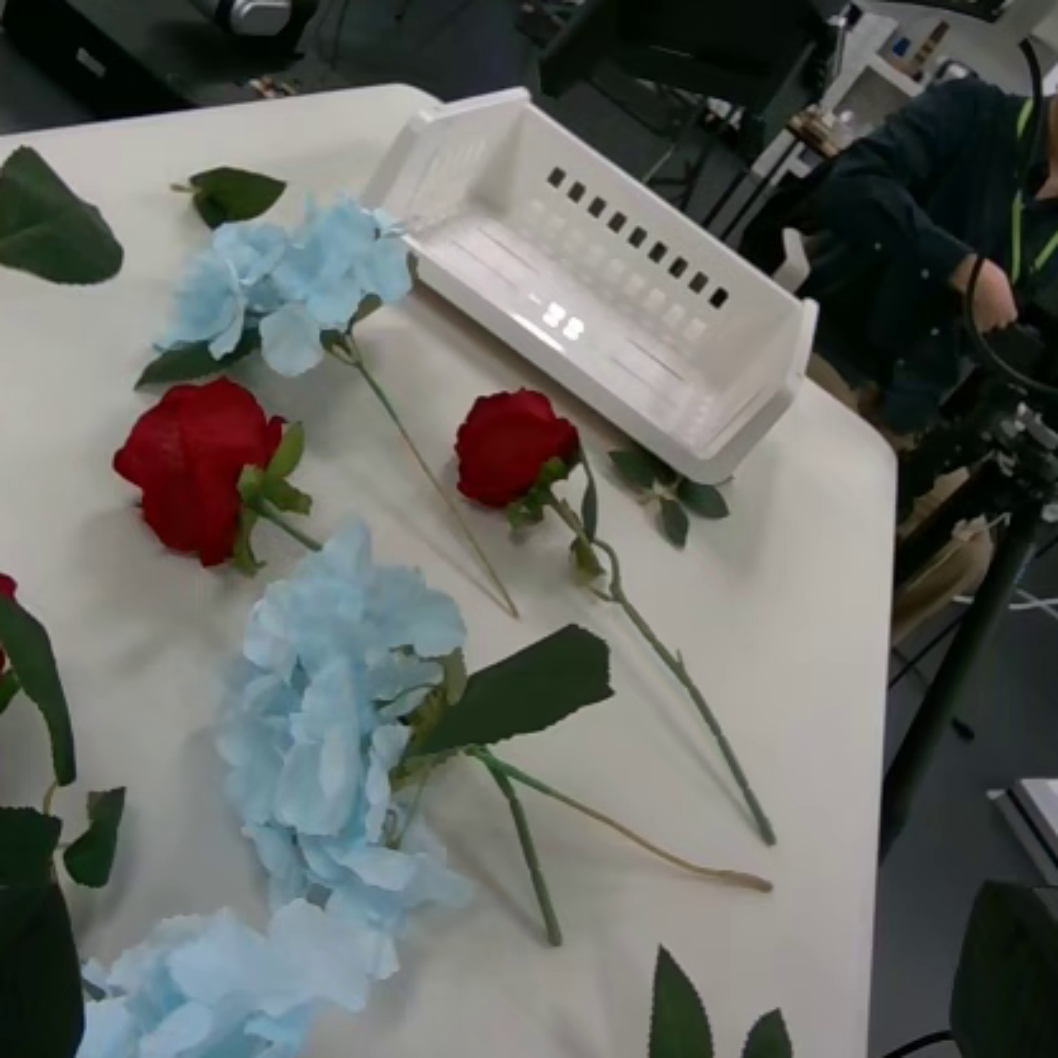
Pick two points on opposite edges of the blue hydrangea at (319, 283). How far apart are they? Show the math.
Real span ≈ 13.9 cm
Edges: (171, 326), (407, 258)
Span in the image = √((407 − 171)² + (326 − 258)²) = 246 px
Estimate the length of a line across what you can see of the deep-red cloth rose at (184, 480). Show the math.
Real span ≈ 8.3 cm
Edges: (158, 537), (230, 381)
Span in the image = √((230 − 158)² + (537 − 381)²) = 172 px
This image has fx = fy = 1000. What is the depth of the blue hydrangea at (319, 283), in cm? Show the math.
Depth = focal length × real span ÷ span in the image = 1000 × 13.9 ÷ 246 = 56.5 cm
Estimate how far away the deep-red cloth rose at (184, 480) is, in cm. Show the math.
Depth = focal length × real span ÷ span in the image = 1000 × 8.3 ÷ 172 = 48.3 cm
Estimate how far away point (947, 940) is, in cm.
171.2
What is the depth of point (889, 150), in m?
1.75
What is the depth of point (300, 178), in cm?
86.0
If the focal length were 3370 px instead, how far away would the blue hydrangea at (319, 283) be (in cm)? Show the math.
Depth = focal length × real span ÷ span in the image = 3370 × 13.9 ÷ 246 = 190.4 cm
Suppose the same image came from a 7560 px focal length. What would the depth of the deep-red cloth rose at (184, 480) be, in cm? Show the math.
Depth = focal length × real span ÷ span in the image = 7560 × 8.3 ÷ 172 = 364.8 cm
